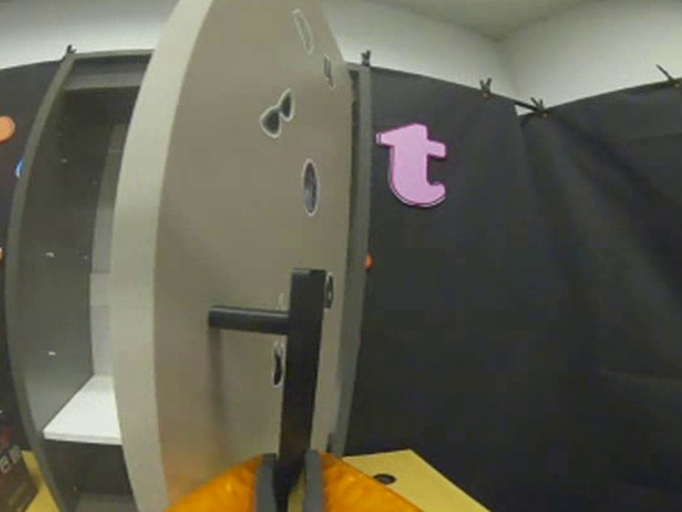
Give me the direct distance from the point at x=515, y=383 to the point at x=600, y=364.
1. 422 mm
2. 280 mm
3. 186 mm
2
Which has the larger distance to the camera, the point at x=17, y=475 or the point at x=515, y=383?
1. the point at x=515, y=383
2. the point at x=17, y=475
1
What depth would a depth sensor at the camera report for the point at x=622, y=243?
1. 997 mm
2. 583 mm
1
Is the point at x=461, y=362 or is the point at x=31, y=234 the farther one from the camera?
1. the point at x=31, y=234
2. the point at x=461, y=362
2
Taking 2000 mm as the threshold, is the point at x=600, y=364 beyond it from the camera?
1. No
2. Yes
1
In this picture, how far from the camera is the point at x=520, y=439?
1. 597 mm
2. 1127 mm
2
